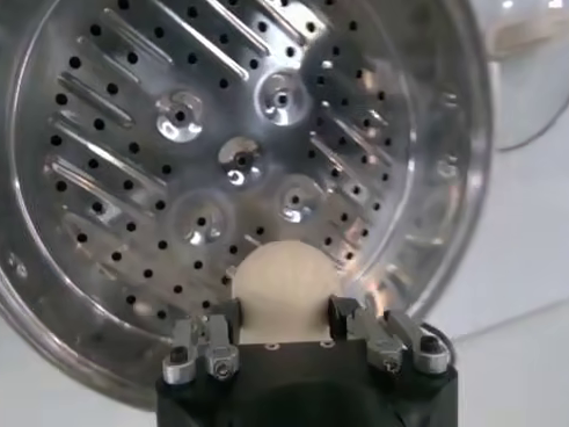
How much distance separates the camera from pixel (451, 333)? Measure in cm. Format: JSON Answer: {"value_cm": 58.4}
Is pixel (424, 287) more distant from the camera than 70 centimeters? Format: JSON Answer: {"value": false}
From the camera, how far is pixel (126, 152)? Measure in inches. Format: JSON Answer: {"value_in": 9.6}
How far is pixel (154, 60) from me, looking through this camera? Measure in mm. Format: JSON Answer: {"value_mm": 236}
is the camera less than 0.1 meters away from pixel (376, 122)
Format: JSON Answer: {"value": false}
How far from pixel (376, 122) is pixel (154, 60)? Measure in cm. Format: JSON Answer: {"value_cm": 16.4}
